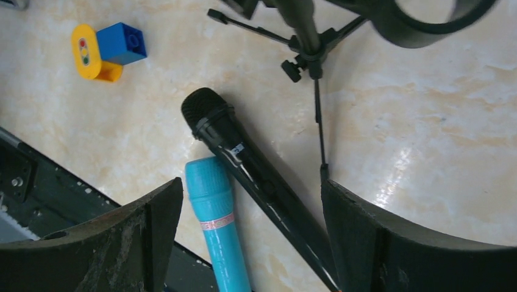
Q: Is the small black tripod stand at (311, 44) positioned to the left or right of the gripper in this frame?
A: Right, no doubt.
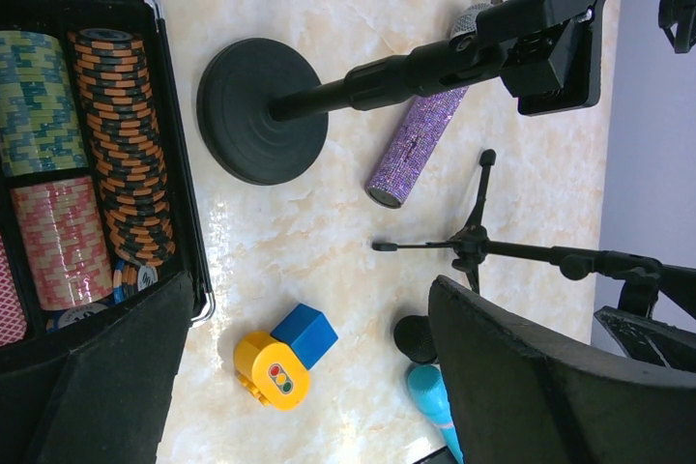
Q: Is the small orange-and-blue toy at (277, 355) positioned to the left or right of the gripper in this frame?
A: Left, no doubt.
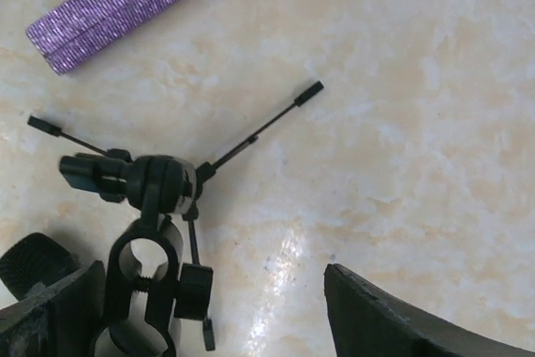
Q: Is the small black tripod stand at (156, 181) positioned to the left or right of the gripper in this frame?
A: Left, no doubt.
